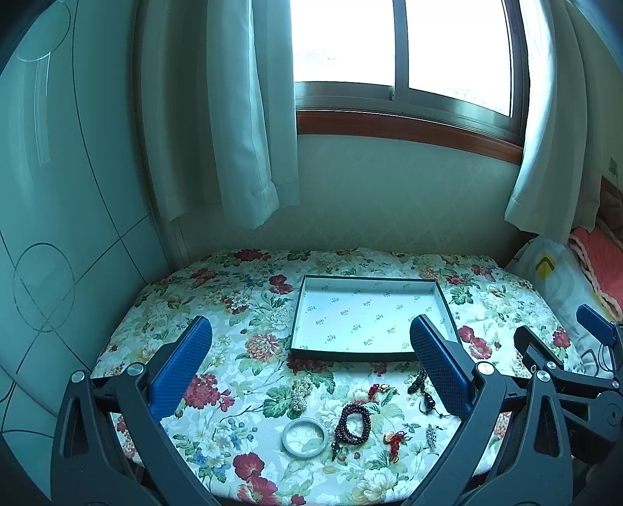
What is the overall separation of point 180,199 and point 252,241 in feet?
0.921

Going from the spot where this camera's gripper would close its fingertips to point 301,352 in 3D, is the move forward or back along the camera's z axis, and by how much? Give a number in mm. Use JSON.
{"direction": "forward", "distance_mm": 262}

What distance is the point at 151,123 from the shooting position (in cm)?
45.3

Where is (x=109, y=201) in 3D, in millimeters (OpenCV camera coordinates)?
(-560, -139, 478)

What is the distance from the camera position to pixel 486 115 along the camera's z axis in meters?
0.597

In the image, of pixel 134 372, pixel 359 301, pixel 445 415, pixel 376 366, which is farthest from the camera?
pixel 359 301

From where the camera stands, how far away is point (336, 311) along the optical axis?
0.507 metres

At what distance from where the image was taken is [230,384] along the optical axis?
0.356 metres

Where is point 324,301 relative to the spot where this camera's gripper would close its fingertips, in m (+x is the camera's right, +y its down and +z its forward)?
(0.030, 0.078, 0.405)

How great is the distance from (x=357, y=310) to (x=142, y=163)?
0.774m

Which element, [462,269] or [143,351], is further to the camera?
[462,269]

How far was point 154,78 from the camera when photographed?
380mm

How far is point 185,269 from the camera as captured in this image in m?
0.663

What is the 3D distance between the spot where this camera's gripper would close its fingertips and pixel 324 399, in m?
0.295

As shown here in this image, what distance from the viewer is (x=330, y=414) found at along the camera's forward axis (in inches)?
12.39

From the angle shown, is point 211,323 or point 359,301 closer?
point 211,323

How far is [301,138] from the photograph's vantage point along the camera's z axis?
62.4cm

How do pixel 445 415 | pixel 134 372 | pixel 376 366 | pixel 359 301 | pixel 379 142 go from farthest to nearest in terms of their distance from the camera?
pixel 379 142 > pixel 359 301 > pixel 376 366 > pixel 445 415 > pixel 134 372

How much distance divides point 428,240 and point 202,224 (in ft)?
2.580

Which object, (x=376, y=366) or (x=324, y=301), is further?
(x=324, y=301)

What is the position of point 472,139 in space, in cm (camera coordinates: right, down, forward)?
(50.8, -35.3, 56.7)

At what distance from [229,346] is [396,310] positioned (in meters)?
0.363

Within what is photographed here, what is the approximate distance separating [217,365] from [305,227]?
0.494m

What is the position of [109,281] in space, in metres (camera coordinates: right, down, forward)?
(-0.563, 0.086, 0.488)

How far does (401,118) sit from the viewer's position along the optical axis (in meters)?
0.567

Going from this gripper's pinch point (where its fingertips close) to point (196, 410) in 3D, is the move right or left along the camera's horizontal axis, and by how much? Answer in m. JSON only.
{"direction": "left", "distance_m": 0.193}

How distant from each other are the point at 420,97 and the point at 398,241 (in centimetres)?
50.4
